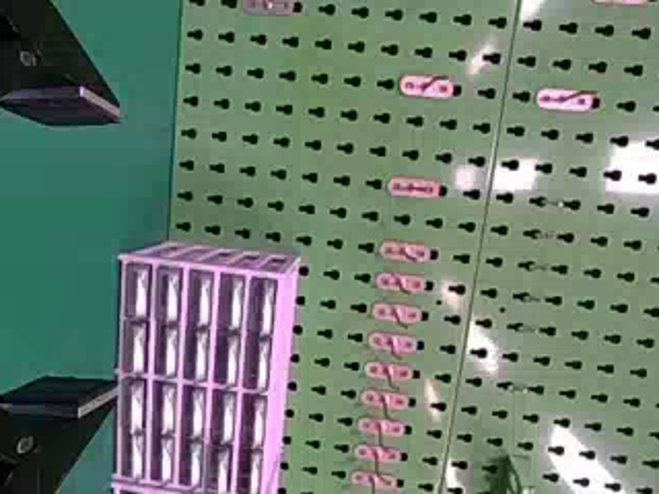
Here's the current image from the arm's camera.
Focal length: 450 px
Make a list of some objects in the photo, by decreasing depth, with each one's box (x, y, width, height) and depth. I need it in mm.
- pink pegboard hook: [354, 445, 52, 18]; 748 mm
- pink pegboard hook: [358, 418, 50, 20]; 743 mm
- pink pegboard hook: [360, 389, 52, 23]; 736 mm
- pink pegboard hook: [365, 362, 51, 21]; 726 mm
- pink pegboard hook: [369, 331, 53, 25]; 720 mm
- pink pegboard hook: [373, 303, 51, 22]; 714 mm
- pink pegboard hook: [375, 272, 51, 22]; 708 mm
- pink pegboard hook: [379, 241, 58, 22]; 700 mm
- pink pegboard hook: [387, 177, 58, 21]; 686 mm
- pink pegboard hook: [400, 74, 55, 25]; 657 mm
- pink pegboard hook: [537, 89, 62, 24]; 644 mm

